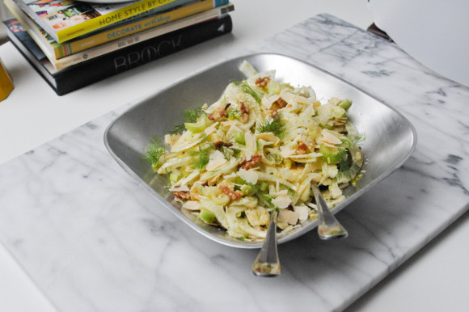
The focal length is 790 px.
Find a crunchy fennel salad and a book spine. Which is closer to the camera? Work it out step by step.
Crunchy fennel salad: pixel (259, 156), depth ≈ 83.4 cm
Book spine: pixel (137, 39), depth ≈ 109.6 cm
Compare the depths: 83.4 < 109.6
Closer: crunchy fennel salad
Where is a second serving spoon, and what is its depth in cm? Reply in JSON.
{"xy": [327, 219], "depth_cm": 74.4}
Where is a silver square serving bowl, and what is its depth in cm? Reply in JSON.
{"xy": [209, 90], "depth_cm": 97.9}
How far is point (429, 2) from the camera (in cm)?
101.3
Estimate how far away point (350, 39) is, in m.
1.170
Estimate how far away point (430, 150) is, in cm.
93.6
